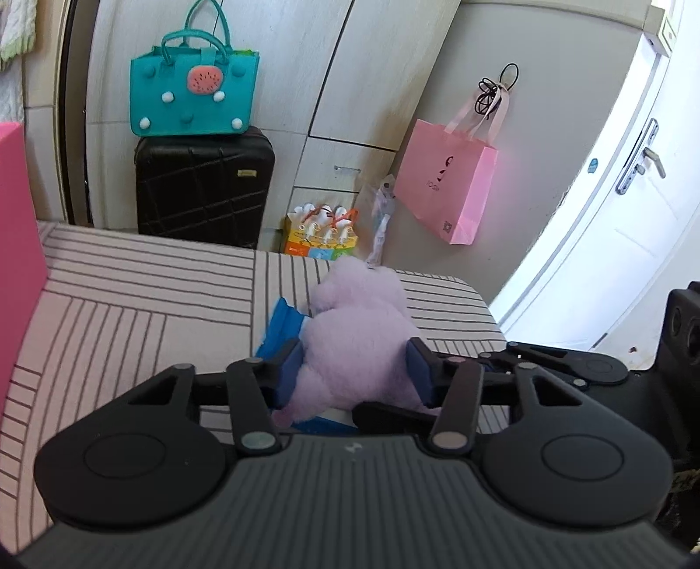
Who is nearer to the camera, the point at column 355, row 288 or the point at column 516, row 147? the point at column 355, row 288
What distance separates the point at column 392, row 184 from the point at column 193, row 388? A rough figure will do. 42 inches
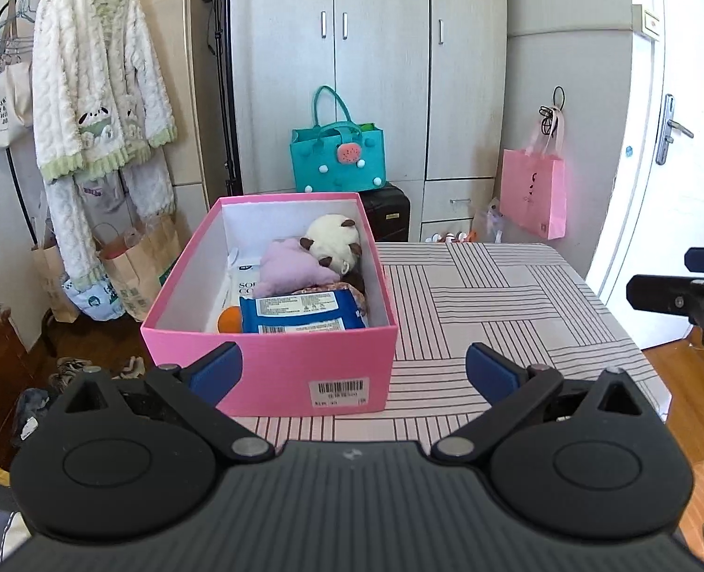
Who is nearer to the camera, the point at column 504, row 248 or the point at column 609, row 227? the point at column 504, row 248
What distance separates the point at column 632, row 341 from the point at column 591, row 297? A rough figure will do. 4 inches
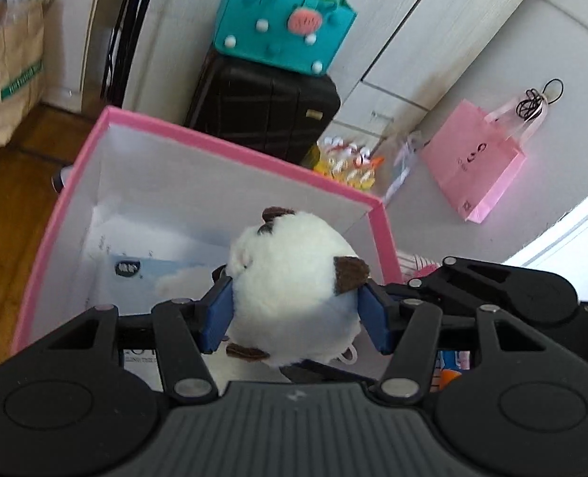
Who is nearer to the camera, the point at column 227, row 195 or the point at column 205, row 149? the point at column 205, row 149
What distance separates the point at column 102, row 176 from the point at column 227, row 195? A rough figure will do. 4 inches
